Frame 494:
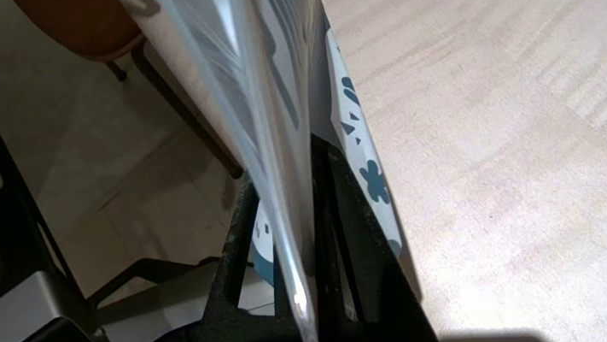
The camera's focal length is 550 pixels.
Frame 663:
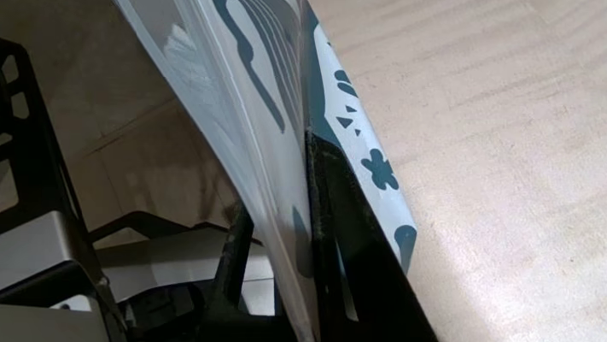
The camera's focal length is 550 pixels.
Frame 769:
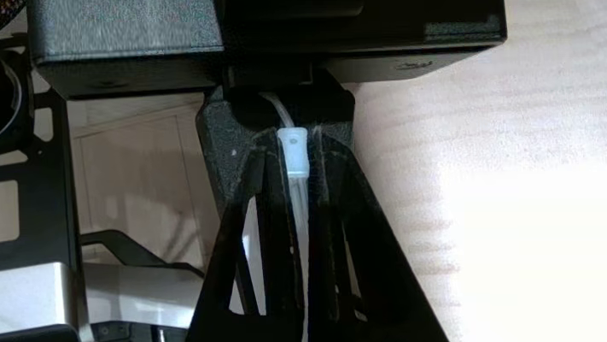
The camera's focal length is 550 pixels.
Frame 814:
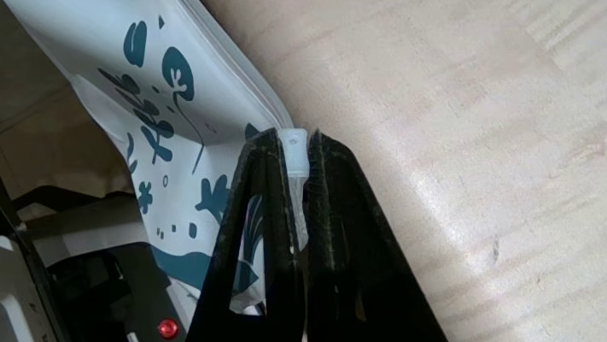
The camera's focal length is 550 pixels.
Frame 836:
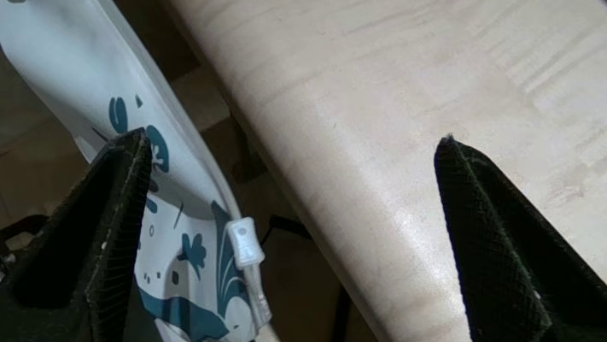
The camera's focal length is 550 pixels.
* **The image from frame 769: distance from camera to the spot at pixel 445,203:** 11.1 in
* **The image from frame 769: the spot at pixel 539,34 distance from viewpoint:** 12.2 in
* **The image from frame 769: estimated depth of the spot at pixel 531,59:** 12.0 in
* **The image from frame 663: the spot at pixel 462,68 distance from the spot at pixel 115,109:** 42.8 in
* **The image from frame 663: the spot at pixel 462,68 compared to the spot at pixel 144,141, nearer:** the spot at pixel 462,68
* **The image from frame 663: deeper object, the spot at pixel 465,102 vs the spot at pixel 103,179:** the spot at pixel 103,179
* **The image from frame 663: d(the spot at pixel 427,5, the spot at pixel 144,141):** 38.9 in
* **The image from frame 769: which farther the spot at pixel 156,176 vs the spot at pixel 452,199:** the spot at pixel 156,176
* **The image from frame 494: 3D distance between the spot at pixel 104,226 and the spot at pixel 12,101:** 20.1 in
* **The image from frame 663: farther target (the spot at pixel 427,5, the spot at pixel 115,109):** the spot at pixel 115,109
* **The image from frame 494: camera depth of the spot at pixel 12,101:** 56.0 in
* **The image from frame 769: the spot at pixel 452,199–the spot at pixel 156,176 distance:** 35.4 in
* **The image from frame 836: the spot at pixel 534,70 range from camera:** 12.7 in
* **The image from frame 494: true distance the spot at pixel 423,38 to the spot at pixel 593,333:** 5.8 in
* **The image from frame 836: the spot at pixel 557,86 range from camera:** 12.6 in
